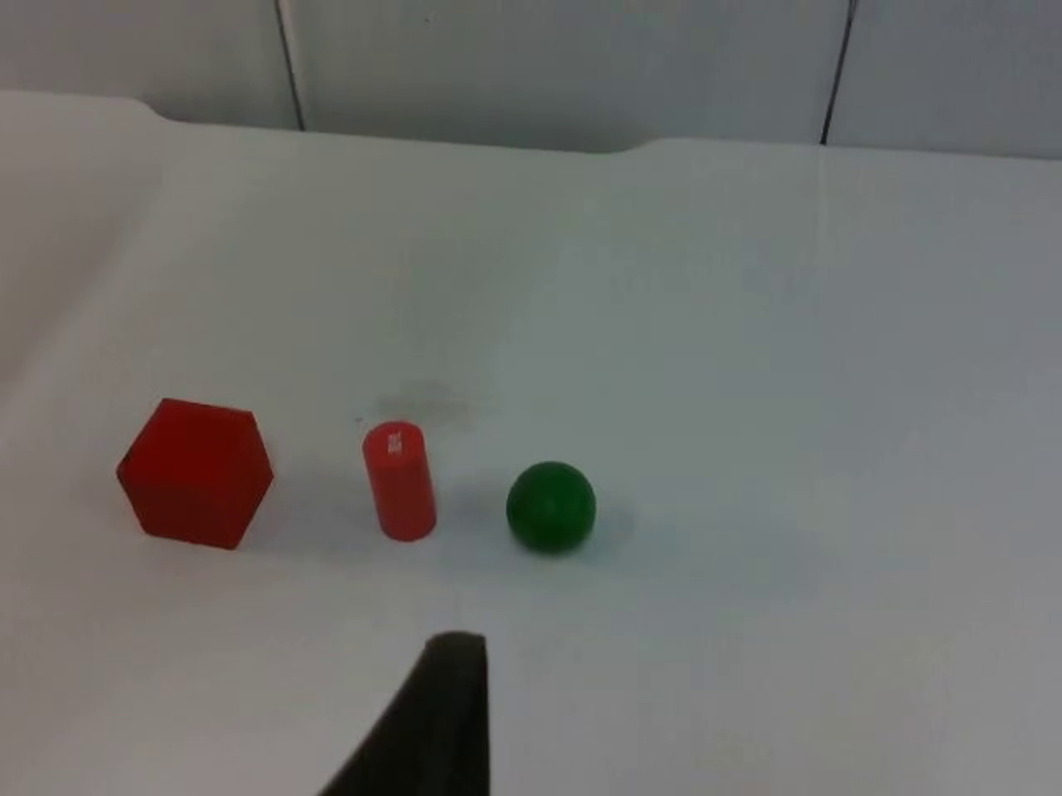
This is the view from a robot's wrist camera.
From the camera's view, compared with the cube located at (x=194, y=471), is the cylinder right or left?
a) left
b) right
Answer: b
Camera directions only: what left/right, up/down and forward/back move takes the green ball located at (x=551, y=506) to the cube located at (x=194, y=471)?
a) right: 0.165 m, then up: 0.016 m, then forward: 0.001 m
b) left: 0.165 m, then up: 0.016 m, then forward: 0.001 m
Answer: b
Does the green ball have a width above 0.03 m?
a) Yes
b) No
Answer: a
